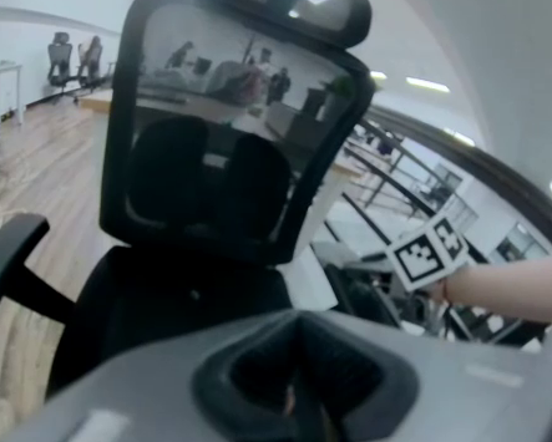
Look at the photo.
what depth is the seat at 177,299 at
approximately 36.6 cm

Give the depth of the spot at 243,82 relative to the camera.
approximately 29.4 cm

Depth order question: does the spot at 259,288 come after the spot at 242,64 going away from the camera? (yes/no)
yes

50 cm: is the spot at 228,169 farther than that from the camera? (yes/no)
no

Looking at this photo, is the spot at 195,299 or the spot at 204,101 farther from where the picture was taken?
the spot at 195,299

